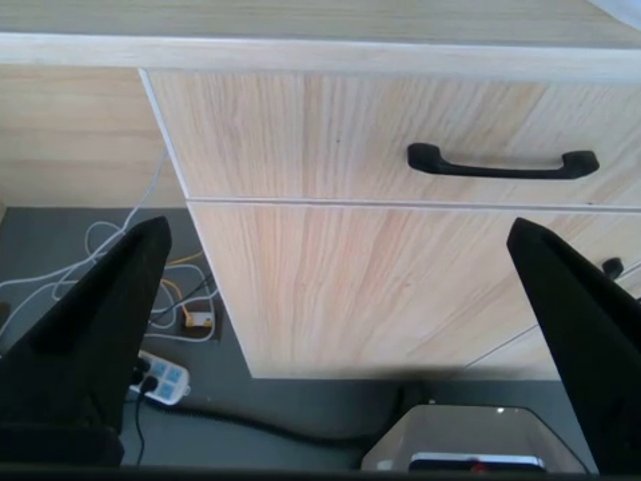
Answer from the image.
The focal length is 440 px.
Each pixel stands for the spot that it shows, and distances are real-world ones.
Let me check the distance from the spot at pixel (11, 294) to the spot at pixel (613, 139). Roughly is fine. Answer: Approx. 111 cm
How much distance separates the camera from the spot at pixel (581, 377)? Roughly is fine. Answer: Approx. 10 cm
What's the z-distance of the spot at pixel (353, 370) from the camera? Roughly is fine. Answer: Approx. 85 cm
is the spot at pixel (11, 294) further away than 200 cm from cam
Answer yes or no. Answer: No
